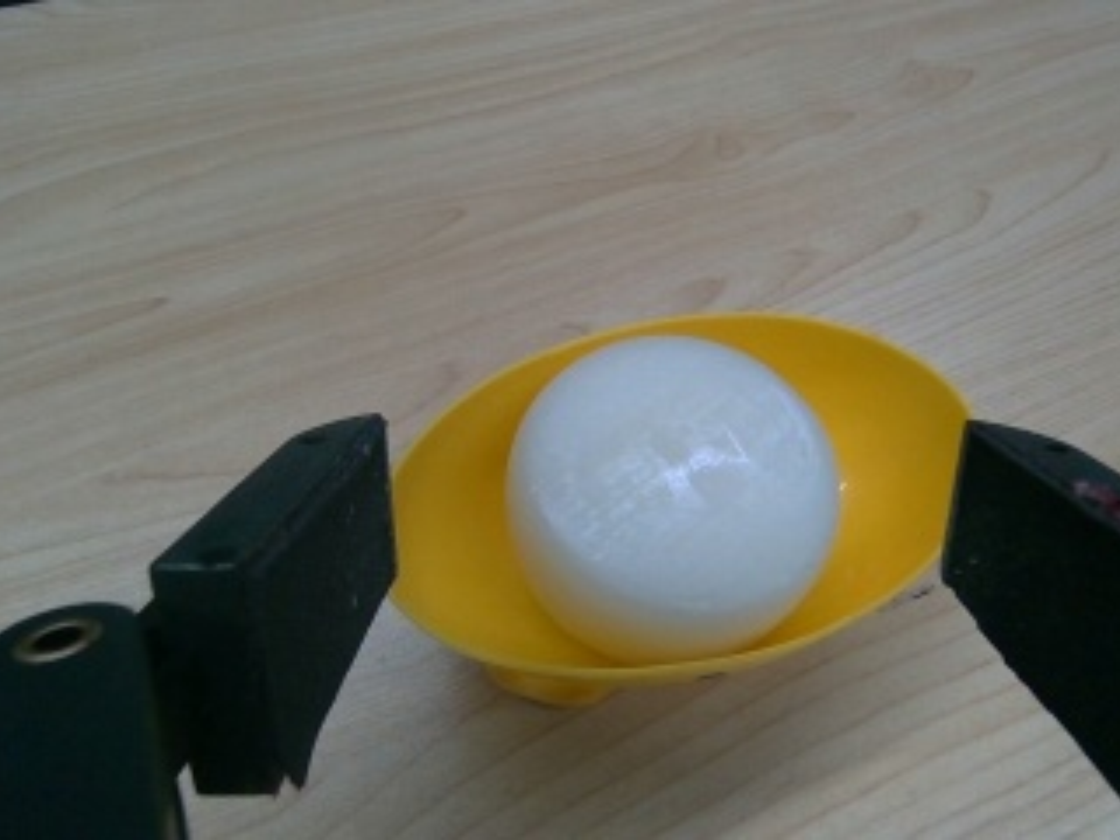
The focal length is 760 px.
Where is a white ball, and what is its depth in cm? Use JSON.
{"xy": [673, 481], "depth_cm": 14.0}
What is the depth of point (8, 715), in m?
0.054
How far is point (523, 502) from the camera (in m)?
0.144
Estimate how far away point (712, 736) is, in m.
0.179
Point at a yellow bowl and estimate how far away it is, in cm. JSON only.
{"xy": [887, 404], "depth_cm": 17.4}
